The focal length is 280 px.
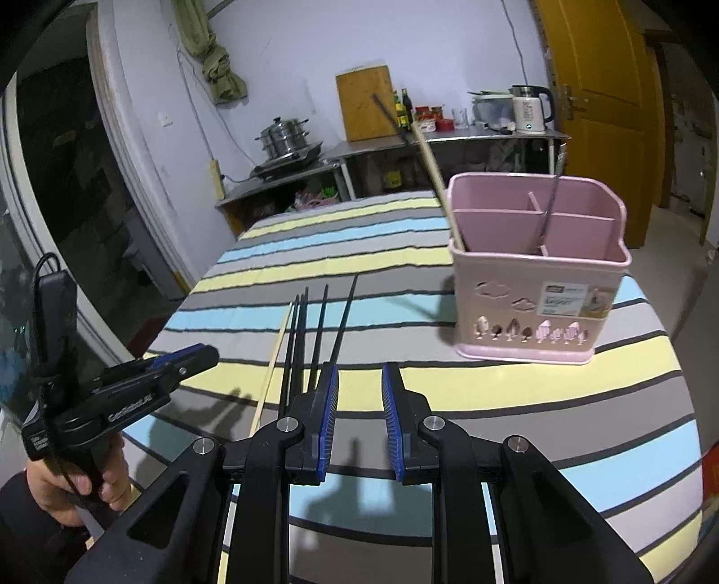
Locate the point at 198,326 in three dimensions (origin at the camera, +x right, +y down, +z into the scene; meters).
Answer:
(-0.257, 0.041, 0.397)

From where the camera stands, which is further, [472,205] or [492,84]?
[492,84]

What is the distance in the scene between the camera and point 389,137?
1293 mm

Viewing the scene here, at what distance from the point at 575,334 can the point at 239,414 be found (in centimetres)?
32.9

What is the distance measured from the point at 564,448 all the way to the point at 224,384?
0.347 meters

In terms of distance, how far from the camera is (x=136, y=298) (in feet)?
7.777

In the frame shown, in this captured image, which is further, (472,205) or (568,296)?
(472,205)

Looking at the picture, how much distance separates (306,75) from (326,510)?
185.7 cm

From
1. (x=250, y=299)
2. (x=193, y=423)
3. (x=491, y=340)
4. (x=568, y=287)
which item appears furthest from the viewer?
(x=250, y=299)

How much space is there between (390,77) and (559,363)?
1.587 m

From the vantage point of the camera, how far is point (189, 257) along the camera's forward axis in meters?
1.244

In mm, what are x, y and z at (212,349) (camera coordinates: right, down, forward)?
(-119, 40, 204)

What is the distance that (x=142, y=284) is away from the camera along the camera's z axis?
8.208 feet

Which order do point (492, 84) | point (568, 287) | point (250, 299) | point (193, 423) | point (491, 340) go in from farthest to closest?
point (492, 84) > point (250, 299) > point (193, 423) > point (491, 340) > point (568, 287)

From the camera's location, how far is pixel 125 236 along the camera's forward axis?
2223mm

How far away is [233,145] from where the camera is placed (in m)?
1.421

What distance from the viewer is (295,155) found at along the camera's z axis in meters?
1.188

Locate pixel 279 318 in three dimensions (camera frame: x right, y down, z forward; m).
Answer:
(-0.102, 0.023, 0.357)

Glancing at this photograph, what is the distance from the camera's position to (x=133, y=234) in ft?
4.969

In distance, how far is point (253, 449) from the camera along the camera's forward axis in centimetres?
6.6

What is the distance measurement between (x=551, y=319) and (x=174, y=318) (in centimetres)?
56.1

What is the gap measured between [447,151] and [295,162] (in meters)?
0.842

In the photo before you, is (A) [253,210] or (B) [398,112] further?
(A) [253,210]
